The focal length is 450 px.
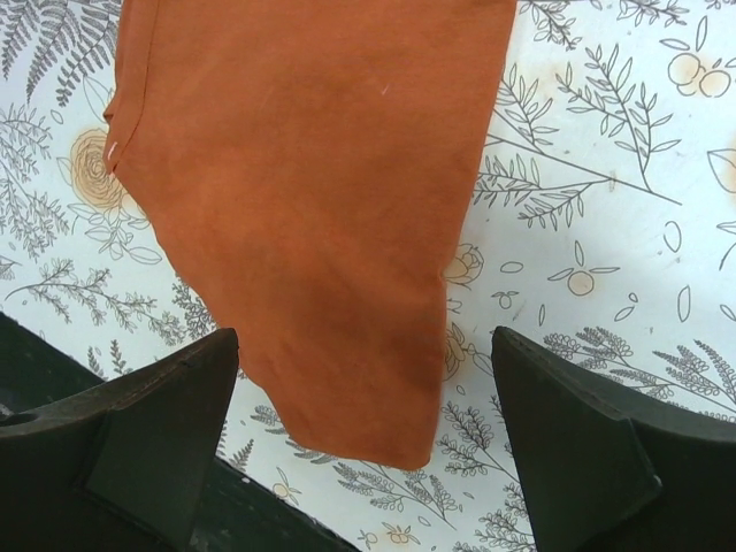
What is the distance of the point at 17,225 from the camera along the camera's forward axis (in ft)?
0.833

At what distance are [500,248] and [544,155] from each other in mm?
37

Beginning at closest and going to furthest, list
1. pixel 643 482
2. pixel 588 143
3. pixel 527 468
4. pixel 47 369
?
pixel 643 482 → pixel 527 468 → pixel 588 143 → pixel 47 369

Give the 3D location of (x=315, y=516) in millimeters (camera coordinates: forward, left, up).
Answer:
(231, 27, -121)

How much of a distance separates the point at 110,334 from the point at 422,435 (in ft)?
0.588

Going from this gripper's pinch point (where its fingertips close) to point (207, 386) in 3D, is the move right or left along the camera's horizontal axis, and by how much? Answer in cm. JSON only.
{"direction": "left", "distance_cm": 4.2}

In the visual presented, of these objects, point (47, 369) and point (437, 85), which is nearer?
point (437, 85)

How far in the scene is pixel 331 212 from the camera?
0.185 meters

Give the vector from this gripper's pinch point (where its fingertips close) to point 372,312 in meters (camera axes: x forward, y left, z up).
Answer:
(0.036, -0.003, 0.006)

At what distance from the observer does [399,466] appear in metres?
0.194

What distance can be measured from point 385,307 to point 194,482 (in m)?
0.095

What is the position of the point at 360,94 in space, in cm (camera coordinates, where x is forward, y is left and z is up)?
(17.2, 0.3, 7.1)

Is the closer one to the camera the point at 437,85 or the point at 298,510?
the point at 437,85

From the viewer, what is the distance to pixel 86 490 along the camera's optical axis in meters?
0.070

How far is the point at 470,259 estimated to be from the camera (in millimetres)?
179

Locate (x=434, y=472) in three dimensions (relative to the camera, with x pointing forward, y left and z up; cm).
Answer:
(20.4, -3.0, -8.7)

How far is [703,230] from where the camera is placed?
0.501 feet

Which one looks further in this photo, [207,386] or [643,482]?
[207,386]

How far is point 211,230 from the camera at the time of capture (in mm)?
204

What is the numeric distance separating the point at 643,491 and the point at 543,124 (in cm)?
13.0

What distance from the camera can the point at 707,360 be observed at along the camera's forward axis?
0.161 metres

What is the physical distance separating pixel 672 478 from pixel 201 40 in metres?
0.209

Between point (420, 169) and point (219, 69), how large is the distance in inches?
3.75

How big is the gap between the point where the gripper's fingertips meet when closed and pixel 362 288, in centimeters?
3.9

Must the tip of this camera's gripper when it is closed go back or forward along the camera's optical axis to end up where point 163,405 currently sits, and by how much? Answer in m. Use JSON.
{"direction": "back", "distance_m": 0.053}

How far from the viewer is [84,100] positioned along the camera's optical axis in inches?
8.72

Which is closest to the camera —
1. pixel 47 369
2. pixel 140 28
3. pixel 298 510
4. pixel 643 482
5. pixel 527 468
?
pixel 643 482
